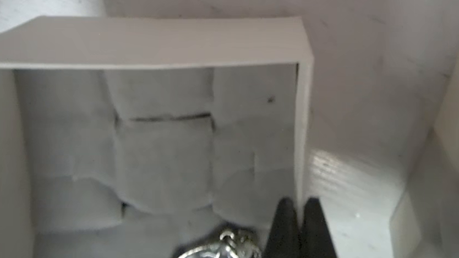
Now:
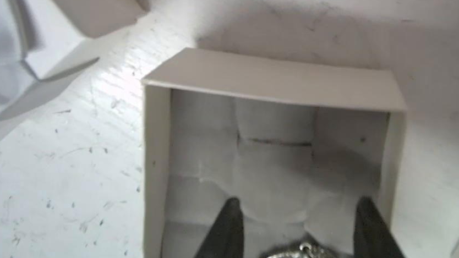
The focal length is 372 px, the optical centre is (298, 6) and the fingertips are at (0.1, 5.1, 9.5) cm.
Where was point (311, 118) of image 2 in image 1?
[205, 83]
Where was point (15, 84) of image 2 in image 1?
out of view
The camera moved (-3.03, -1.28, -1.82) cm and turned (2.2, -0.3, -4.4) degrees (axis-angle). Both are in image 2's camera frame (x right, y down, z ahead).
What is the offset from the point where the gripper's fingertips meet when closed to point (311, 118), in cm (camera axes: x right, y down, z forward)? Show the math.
Same point in image 1: (205, 83)
Lens distortion: small
Corrected for the turn = (205, 83) rotated by (-2.2, 0.3, 4.4) degrees = (200, 91)
Parallax in x = 200 − 311 = -111 px
Pixels from centre = 200 − 298 = -98 px
Depth = (focal length × move right − pixels from centre × move ahead) ÷ parallax = (372 × (-3.03) − (-98) × (-1.82)) ÷ (-111) = (-1127.16 − 178.36) ÷ (-111) = -1305.52 ÷ (-111) = 11.8 cm
Right of the camera ≈ 0.4 cm
Down from the camera ≈ 3.3 cm
From the fingertips = (right, down, depth) − fingertips = (0.4, 3.3, 11.8) − (0.1, 5.1, 9.5) = (0.3, -1.8, 2.3) cm
Between the fingers? no
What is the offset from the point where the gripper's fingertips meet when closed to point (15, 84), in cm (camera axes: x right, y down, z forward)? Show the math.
Same point in image 1: out of view, so can't triangulate
Depth ≈ 10.1 cm
Right of the camera = (x − centre x) × depth ÷ focal length = (15 − 298) × 10.1 ÷ 372 = -7.7 cm
Down from the camera = (y − centre y) × depth ÷ focal length = (84 − 6) × 10.1 ÷ 372 = 2.1 cm
From the fingertips = (right, down, depth) − fingertips = (-7.7, 2.1, 10.1) − (0.1, 5.1, 9.5) = (-7.8, -3.0, 0.6) cm
Between the fingers? no
